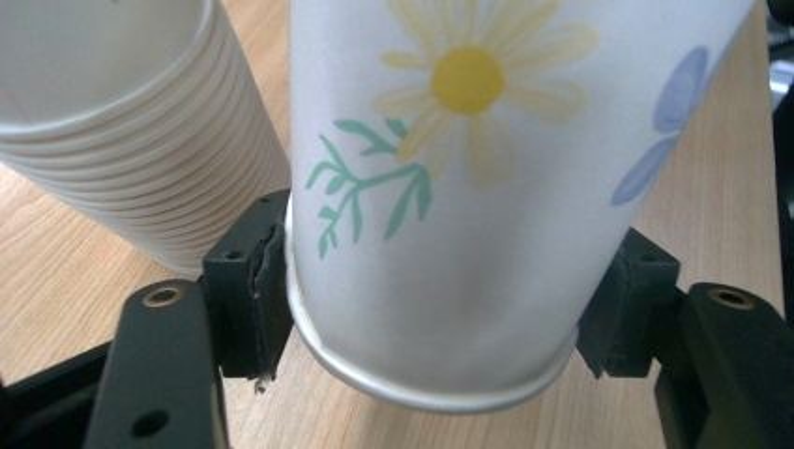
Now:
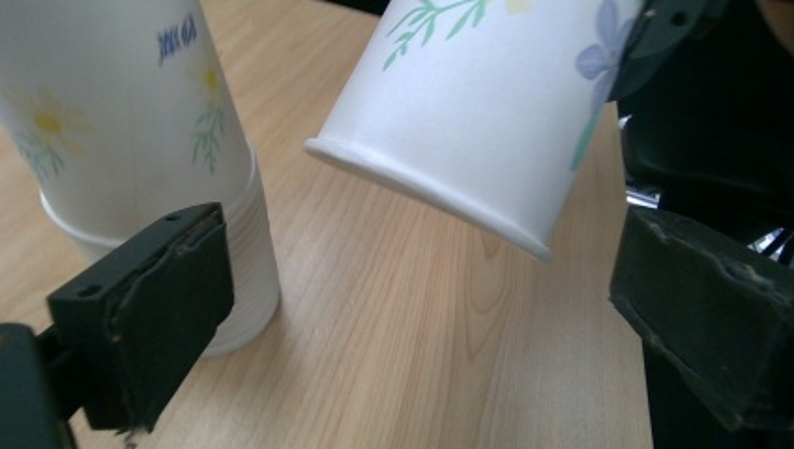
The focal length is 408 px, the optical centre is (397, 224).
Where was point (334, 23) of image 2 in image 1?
out of view
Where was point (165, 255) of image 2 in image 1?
on the gripper
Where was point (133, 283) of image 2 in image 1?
on the gripper
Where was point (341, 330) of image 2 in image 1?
hidden
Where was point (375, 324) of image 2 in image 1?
hidden
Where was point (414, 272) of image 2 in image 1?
hidden
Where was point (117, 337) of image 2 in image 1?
on the gripper
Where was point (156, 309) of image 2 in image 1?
on the gripper
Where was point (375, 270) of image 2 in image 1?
hidden
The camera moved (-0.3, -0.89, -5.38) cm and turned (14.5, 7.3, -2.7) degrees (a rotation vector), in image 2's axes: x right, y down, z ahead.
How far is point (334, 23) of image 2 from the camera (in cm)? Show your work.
In image 1: out of view, so can't triangulate
Depth by eye ≈ 45.0 cm
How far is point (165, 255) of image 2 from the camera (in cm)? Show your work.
In image 1: it moves with the camera, so can't triangulate
Depth by eye ≈ 7.1 cm
